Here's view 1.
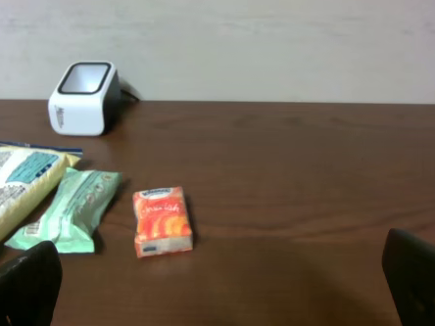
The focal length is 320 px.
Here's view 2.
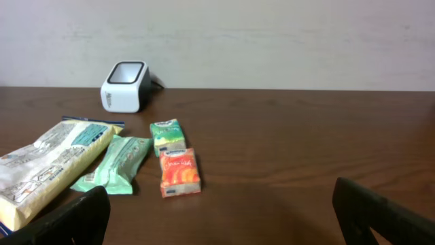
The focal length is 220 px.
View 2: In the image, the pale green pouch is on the left.
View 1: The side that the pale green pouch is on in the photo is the left.
